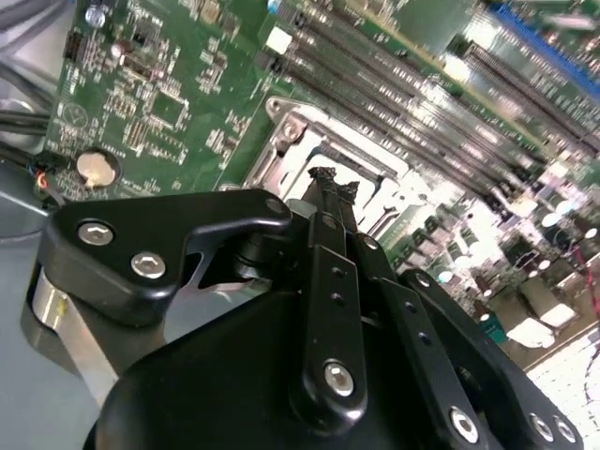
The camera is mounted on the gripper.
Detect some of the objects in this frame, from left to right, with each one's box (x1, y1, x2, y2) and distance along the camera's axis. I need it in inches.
1. gray cable: [0, 0, 70, 58]; 7.0 in
2. gray cable: [0, 62, 53, 111]; 7.8 in
3. gray cable: [6, 53, 59, 87]; 7.5 in
4. gray cable: [44, 182, 67, 207]; 7.5 in
5. green circuit board: [46, 0, 600, 266]; 7.1 in
6. black memory slot: [279, 61, 489, 197]; 7.1 in
7. black memory slot: [295, 48, 502, 185]; 6.9 in
8. black memory slot: [296, 11, 514, 172]; 6.6 in
9. black memory slot: [467, 43, 600, 154]; 6.4 in
10. blue connector slot: [488, 3, 600, 101]; 6.4 in

